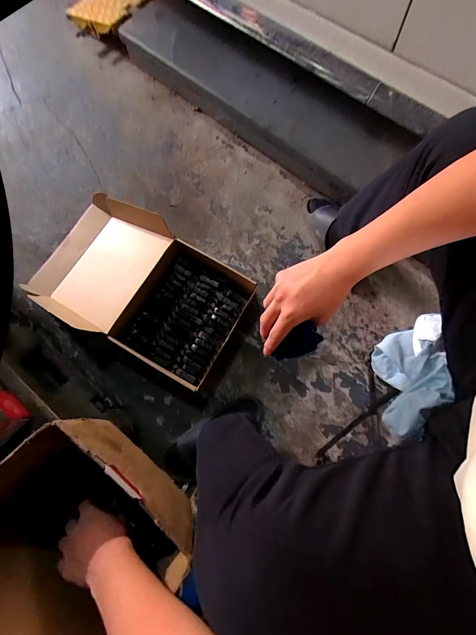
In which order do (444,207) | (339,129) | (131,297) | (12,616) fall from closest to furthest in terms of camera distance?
1. (444,207)
2. (12,616)
3. (131,297)
4. (339,129)

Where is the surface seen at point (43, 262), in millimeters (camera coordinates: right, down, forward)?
(-600, -170, 841)

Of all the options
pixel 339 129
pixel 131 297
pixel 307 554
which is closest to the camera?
pixel 307 554

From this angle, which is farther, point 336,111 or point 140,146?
point 140,146

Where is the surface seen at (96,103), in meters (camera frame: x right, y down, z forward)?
(-0.556, -0.843, 1.076)

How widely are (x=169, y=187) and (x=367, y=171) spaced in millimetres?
627

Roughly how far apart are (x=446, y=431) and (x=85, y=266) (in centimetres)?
94.2

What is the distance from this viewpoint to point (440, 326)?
0.430 m

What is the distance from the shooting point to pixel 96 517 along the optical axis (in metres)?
0.400

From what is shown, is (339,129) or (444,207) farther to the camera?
(339,129)

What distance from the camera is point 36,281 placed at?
0.816m

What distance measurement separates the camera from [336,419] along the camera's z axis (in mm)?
740

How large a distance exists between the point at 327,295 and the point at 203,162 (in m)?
0.848

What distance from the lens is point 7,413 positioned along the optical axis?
1.645 ft

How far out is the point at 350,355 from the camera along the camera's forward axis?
2.549 feet

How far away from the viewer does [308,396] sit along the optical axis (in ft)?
2.460

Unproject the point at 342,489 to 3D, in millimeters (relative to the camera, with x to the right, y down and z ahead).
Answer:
(112, 183, 292)

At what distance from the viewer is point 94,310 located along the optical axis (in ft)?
2.446

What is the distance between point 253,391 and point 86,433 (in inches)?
17.95

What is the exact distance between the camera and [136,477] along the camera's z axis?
1.253ft

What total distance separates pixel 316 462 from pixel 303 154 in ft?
2.906

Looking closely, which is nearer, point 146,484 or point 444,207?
point 444,207

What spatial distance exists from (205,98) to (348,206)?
2.196 feet
